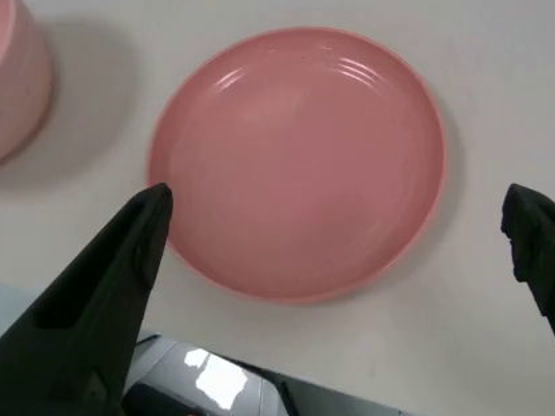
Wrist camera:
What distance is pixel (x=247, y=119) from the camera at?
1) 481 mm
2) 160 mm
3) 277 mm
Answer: 3)
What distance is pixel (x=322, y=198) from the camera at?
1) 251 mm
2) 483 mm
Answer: 1)
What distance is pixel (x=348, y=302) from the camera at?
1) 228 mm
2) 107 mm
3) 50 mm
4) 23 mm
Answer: 1)
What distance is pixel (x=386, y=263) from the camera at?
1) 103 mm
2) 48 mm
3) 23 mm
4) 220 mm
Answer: 4)
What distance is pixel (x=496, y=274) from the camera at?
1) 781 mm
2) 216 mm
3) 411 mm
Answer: 2)
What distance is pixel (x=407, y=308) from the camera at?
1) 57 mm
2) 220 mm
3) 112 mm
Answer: 2)
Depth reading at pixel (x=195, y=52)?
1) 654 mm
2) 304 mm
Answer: 2)
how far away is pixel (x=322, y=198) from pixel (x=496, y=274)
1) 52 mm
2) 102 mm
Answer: 2)
